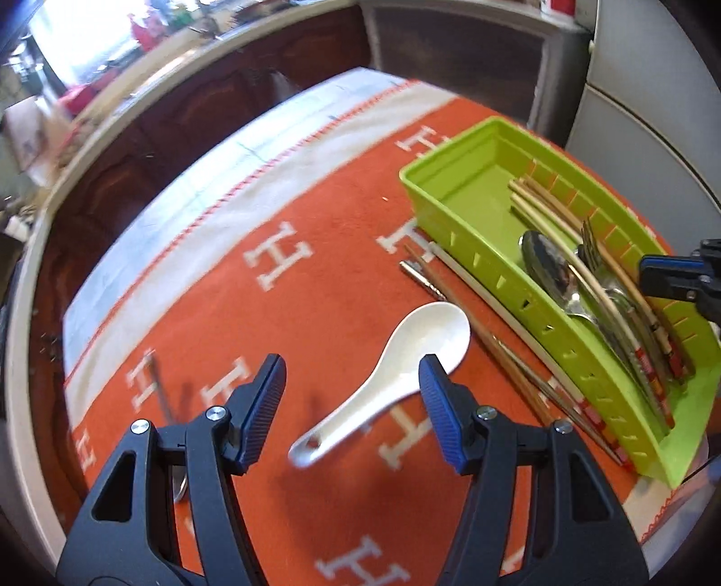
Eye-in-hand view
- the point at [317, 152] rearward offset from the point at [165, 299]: 41 mm
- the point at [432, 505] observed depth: 119 mm
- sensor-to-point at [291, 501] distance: 133 mm
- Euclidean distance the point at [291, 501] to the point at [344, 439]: 58 mm
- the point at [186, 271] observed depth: 229 mm
